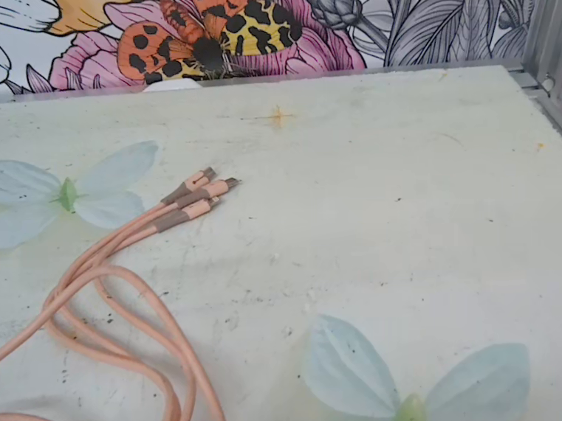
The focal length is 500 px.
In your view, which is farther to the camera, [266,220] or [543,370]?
[266,220]

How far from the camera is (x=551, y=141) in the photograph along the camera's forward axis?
0.331 m

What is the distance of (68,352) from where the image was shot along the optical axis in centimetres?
24.6

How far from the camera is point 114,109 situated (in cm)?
39.8

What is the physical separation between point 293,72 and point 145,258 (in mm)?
246

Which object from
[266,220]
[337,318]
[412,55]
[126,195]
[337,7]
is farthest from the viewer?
[412,55]

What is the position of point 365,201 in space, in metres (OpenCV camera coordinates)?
(0.054, -0.004, 0.302)

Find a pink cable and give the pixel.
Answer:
[162,363]

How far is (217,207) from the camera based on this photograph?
30.9 centimetres

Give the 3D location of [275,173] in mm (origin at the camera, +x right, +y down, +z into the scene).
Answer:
(-1, -22, 328)

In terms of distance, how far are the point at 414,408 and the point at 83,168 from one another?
254 millimetres

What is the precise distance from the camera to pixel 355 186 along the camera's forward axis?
0.314 meters

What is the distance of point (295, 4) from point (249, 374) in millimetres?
307

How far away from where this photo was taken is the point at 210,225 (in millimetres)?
300

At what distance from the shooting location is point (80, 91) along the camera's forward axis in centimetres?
45.8

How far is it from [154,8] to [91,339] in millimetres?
271

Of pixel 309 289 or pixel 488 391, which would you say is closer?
pixel 488 391

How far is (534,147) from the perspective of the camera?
0.327 metres
